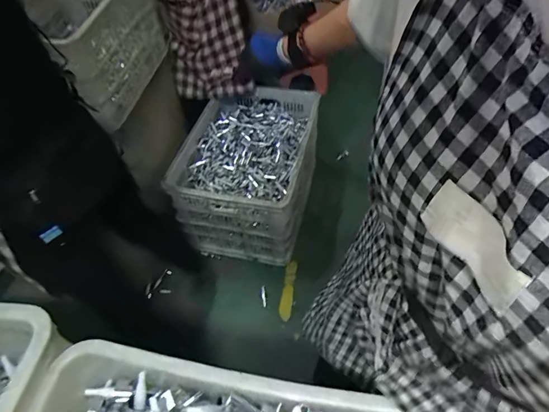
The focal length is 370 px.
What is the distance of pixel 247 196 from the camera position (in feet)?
4.671

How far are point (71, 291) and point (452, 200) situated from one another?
3.768 feet

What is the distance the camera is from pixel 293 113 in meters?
1.709

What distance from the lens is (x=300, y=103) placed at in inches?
68.27

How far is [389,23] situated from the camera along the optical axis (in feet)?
1.264

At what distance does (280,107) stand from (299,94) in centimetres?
12.3

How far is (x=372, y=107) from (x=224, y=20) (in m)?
1.141

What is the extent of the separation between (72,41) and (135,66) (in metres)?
0.408

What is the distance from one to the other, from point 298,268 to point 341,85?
115.9cm

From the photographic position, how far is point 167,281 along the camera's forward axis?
154.8 centimetres

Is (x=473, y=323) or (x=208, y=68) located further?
(x=208, y=68)

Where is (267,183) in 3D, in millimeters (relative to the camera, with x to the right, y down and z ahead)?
(-27, -86, 1448)

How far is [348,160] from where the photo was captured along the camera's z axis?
2.028 m

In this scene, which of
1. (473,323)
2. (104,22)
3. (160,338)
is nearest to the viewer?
(473,323)

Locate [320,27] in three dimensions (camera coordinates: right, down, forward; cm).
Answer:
(7.7, -29.8, 61.9)

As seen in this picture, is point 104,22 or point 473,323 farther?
point 104,22

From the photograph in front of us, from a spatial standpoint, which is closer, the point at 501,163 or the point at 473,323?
the point at 501,163

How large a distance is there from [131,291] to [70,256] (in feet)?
1.114

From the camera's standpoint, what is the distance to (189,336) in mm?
1407

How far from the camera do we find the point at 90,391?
436mm

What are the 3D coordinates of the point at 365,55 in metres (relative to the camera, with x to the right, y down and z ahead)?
(0.533, -0.880, 2.172)

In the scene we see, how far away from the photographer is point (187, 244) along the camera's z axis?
1666 mm

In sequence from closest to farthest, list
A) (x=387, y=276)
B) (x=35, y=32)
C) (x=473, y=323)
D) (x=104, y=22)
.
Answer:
(x=473, y=323)
(x=387, y=276)
(x=35, y=32)
(x=104, y=22)
